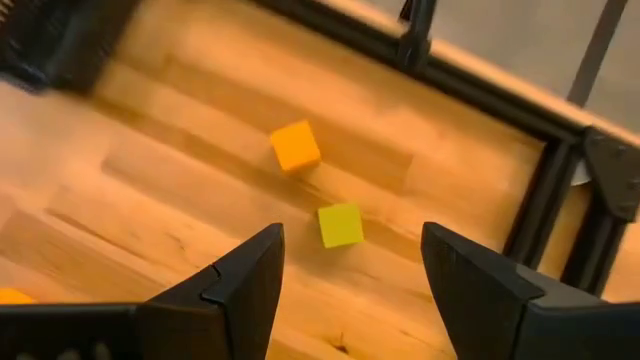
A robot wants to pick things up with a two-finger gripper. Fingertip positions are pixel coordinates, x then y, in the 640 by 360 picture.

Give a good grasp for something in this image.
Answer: [[306, 228], [370, 219]]

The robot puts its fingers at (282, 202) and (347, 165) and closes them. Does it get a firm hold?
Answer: No

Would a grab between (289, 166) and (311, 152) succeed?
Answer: No

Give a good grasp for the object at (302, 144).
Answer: [[266, 163], [326, 140]]

